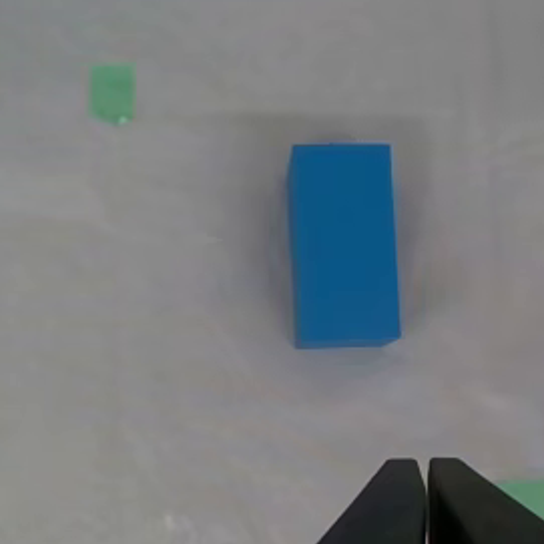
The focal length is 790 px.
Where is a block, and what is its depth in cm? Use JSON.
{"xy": [340, 183], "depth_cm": 31.1}
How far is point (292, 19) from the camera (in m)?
0.35
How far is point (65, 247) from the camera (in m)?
0.33
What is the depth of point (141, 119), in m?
0.34
